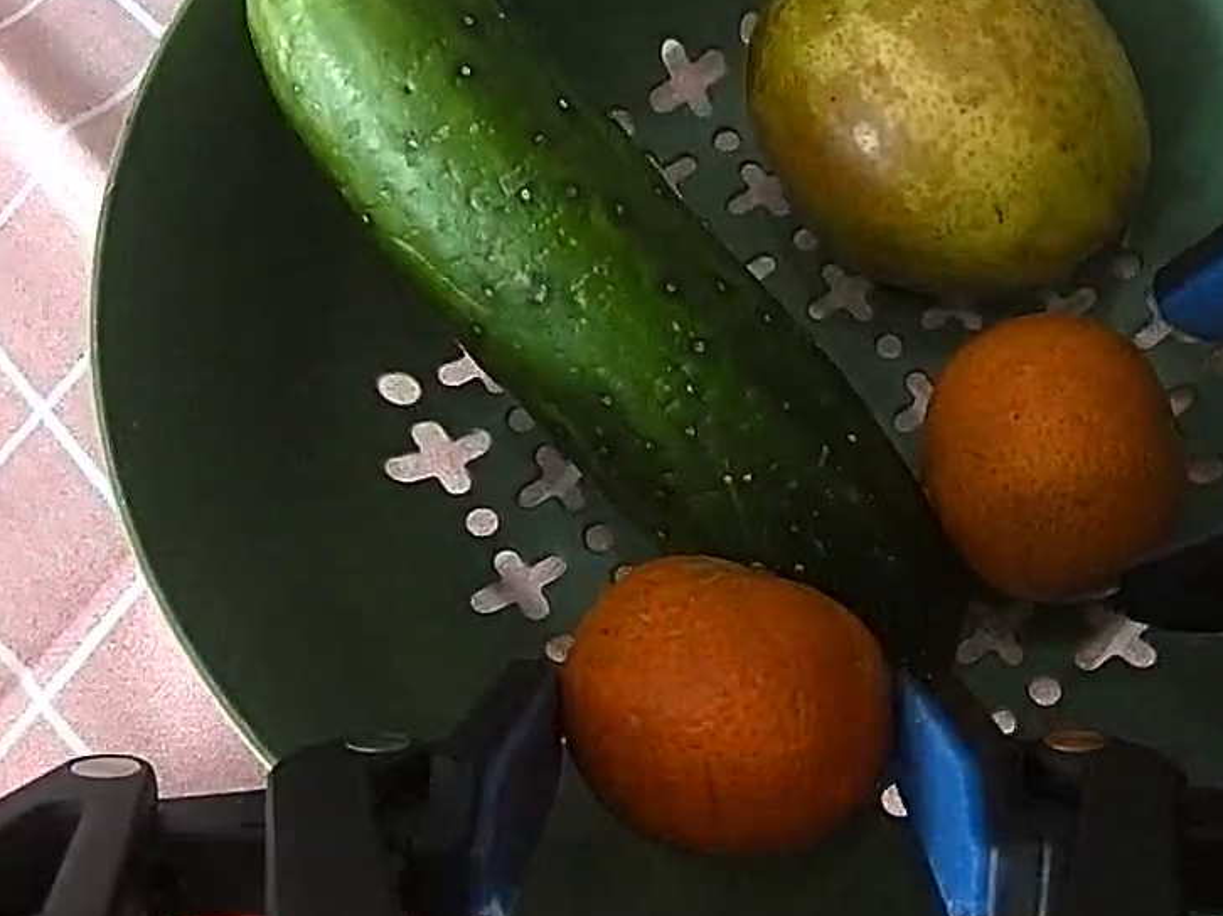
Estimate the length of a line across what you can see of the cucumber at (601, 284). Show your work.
True size ≈ 3.6 cm
Endpoints: (496, 380), (687, 207)
Size in pixels = √((687 - 496)² + (380 - 207)²) = 258 px
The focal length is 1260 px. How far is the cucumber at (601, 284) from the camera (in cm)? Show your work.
Distance from the camera = focal length × true size / size in pixels = 1260 × 3.6 / 258 = 17.6 cm
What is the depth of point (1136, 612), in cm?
17.1
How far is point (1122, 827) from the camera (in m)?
0.09
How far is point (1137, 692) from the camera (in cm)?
19.5
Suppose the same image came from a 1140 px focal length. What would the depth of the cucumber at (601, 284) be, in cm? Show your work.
Distance from the camera = focal length × true size / size in pixels = 1140 × 3.6 / 258 = 15.9 cm
